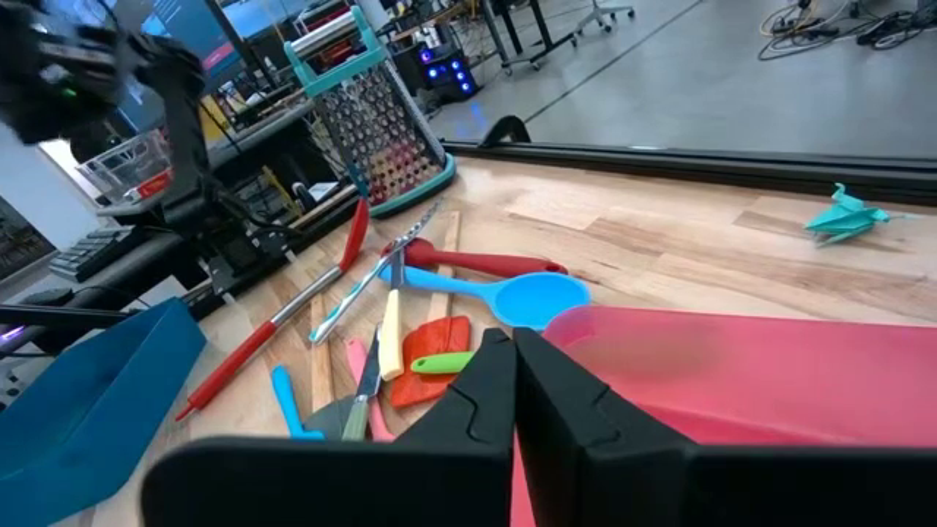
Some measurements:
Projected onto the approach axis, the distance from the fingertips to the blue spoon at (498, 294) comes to 255 millimeters.
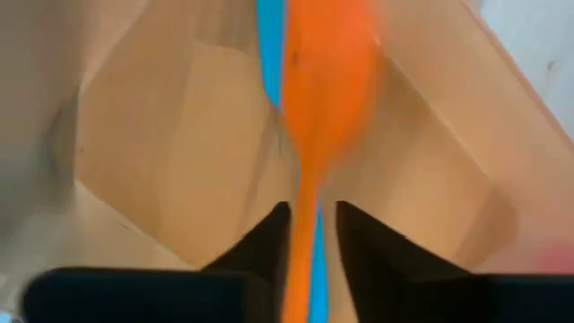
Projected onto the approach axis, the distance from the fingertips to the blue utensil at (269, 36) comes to 51 millimeters.
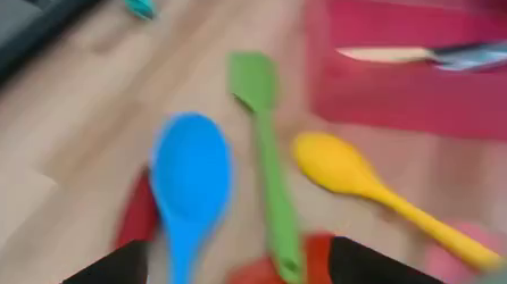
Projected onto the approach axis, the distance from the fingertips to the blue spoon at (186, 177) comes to 139 millimeters.
